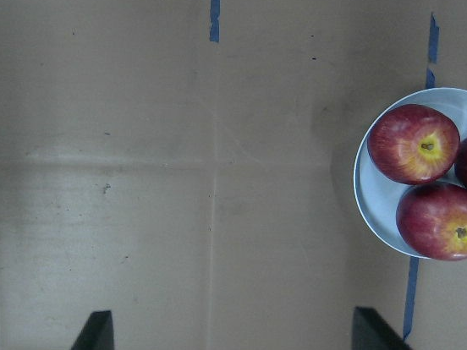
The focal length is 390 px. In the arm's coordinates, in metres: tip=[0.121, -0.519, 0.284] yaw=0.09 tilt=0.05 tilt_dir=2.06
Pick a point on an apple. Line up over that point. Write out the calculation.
Apple: pixel (413, 142)
Going straight down, the gripper lands at: (218, 216)
Offset right in the image ~ 0.180 m
Offset up in the image ~ 0.077 m
Image right, in the arm's axes = (cos(yaw), sin(yaw)) = (cos(0.09), sin(0.09)) = (0.996, 0.090)
Image up, in the arm's axes = (-sin(yaw), cos(yaw)) = (-0.090, 0.996)
Move = offset right * image right + offset up * image up = 0.180 * (0.996, 0.090) + 0.077 * (-0.090, 0.996) = (0.172, 0.093) m
New position = tip + move = (0.121, -0.519) + (0.172, 0.093) = (0.293, -0.426) m
Length of the move = sqrt(0.172**2 + 0.093**2) = 0.196 m
Lined up already (within 0.02 m)? 0.196 >= 0.02, so no
